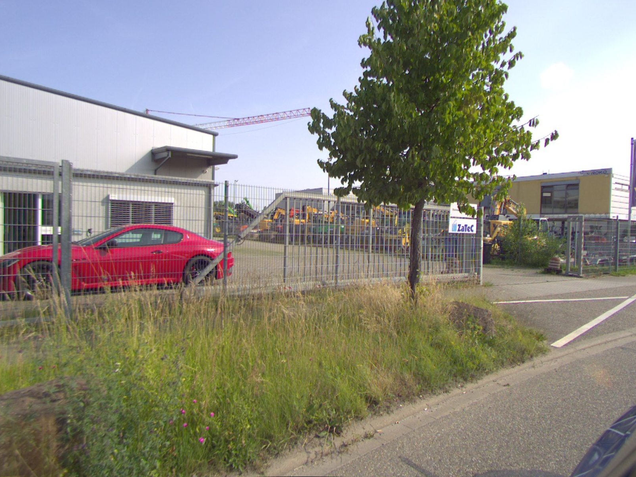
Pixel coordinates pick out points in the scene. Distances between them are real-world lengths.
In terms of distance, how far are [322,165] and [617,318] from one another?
6.31 m

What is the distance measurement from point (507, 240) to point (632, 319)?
13467 mm

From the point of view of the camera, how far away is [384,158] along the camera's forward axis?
5.13m

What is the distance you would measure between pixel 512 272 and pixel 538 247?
16.4 ft

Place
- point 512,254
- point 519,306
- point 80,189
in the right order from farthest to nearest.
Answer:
point 512,254
point 80,189
point 519,306

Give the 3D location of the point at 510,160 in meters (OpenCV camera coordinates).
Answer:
(2.27, -0.89, 4.75)

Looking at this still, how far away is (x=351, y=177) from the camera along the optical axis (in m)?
5.90

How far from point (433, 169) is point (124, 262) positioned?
598cm

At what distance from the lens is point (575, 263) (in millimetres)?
17872

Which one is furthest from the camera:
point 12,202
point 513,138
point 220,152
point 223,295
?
point 220,152

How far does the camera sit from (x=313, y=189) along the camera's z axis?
7649 mm

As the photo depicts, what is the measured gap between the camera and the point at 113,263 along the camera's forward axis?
7511 mm

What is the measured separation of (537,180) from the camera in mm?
44828

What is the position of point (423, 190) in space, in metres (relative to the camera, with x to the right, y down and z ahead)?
(1.35, -0.60, 5.11)

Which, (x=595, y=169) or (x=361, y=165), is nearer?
(x=361, y=165)

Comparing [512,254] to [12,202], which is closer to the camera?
[12,202]

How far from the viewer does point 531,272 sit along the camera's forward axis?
15.3 m

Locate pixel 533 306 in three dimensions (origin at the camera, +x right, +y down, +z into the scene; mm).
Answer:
(4345, 1325, 8178)

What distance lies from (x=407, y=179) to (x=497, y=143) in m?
1.16

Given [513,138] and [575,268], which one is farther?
[575,268]

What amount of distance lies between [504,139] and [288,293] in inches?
185

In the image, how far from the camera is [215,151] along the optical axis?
2380 cm

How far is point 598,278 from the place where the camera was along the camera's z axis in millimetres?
14379
